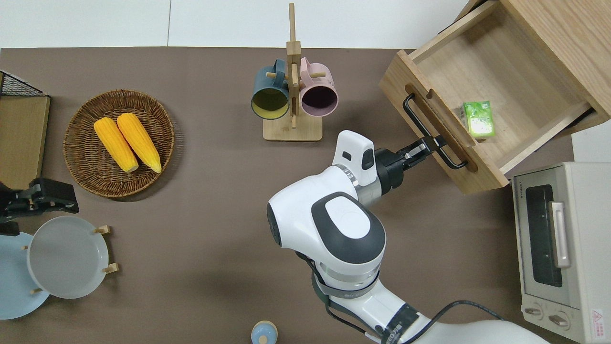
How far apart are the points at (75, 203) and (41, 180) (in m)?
0.09
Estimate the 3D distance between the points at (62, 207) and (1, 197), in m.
0.08
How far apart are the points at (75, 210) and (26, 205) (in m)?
0.08
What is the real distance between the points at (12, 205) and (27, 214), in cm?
2.8
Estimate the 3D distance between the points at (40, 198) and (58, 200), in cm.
2.9
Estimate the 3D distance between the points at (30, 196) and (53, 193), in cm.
2.4
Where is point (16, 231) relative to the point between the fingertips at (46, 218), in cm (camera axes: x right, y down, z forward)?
-3.7, 2.0, -1.0
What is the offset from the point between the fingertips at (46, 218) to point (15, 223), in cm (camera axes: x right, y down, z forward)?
-4.2, 0.8, -0.7
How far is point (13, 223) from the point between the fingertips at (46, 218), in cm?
4.4
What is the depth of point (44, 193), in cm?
42.8
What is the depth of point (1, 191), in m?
0.40
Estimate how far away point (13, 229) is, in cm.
50.4
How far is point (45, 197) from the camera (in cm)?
43.3
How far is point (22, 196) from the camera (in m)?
0.43
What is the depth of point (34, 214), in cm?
45.5
